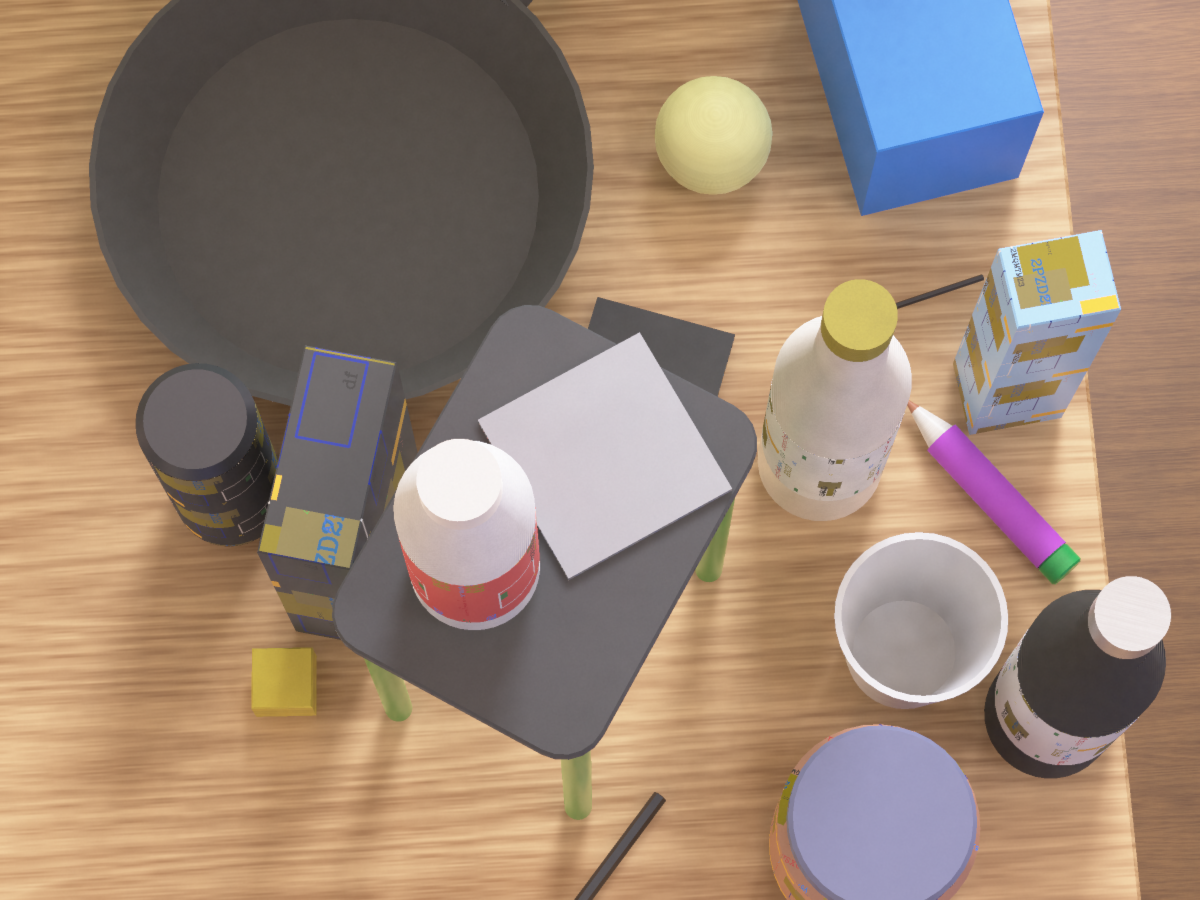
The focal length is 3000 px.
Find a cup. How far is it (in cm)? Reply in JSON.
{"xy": [920, 620], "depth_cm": 141.2}
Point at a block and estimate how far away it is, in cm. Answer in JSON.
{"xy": [284, 682], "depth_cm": 138.6}
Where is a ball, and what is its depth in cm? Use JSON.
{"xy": [713, 135], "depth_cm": 142.0}
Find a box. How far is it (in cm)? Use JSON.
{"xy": [332, 478], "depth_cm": 126.2}
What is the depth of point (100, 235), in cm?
141.8
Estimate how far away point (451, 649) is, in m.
1.183
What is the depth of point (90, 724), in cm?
140.3
